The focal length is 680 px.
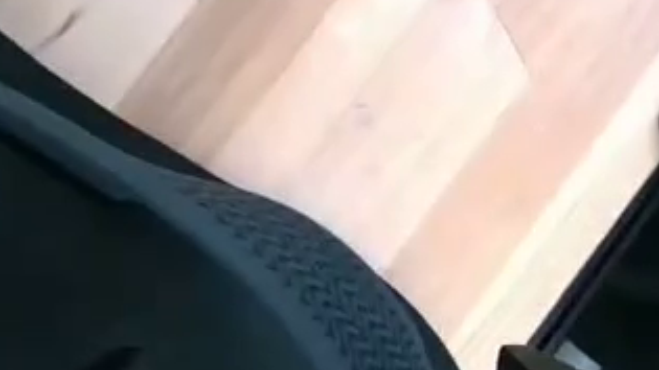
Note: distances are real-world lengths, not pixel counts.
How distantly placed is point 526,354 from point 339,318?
29mm

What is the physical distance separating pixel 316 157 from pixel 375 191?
28 mm

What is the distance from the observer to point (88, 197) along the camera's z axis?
13.4cm

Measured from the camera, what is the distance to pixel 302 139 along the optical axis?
185 millimetres

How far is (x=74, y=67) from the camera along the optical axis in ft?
0.442

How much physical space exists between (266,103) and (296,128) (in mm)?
13

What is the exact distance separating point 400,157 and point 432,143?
0.044ft

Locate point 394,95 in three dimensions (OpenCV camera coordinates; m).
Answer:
(0.018, -0.026, 0.202)

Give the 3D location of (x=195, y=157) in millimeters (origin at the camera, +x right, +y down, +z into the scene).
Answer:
(-32, -6, 160)

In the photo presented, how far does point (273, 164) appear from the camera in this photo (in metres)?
0.180

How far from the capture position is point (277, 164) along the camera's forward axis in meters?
0.182

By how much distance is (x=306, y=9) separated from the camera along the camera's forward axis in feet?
0.568

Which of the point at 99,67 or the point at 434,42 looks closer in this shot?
the point at 99,67

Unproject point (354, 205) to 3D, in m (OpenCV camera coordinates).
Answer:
(0.007, 0.007, 0.205)

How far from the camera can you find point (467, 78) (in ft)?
0.722

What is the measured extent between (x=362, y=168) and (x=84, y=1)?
0.096 m

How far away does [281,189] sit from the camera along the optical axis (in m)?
0.181

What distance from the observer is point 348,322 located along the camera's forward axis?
111mm
